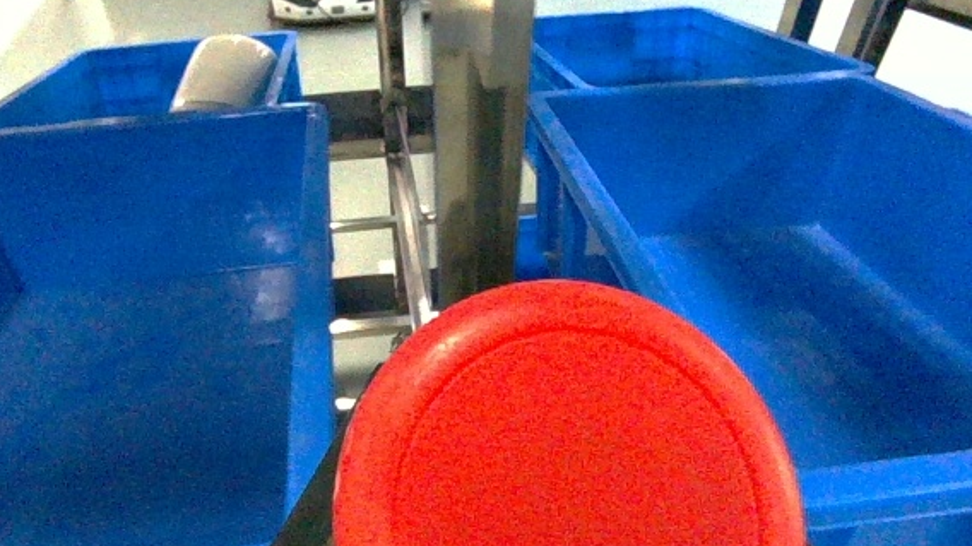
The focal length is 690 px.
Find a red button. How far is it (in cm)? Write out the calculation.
Location: (570, 468)
Edges: (339, 456), (789, 456)
Apparent size = 789 − 339 = 450 px
Actual size ≈ 4.1 cm
Depth = focal length × actual size ÷ apparent size = 690 × 4.1 ÷ 450 = 6.3 cm
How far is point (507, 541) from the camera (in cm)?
6.0
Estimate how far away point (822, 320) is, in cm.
62.2
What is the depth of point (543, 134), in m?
0.598
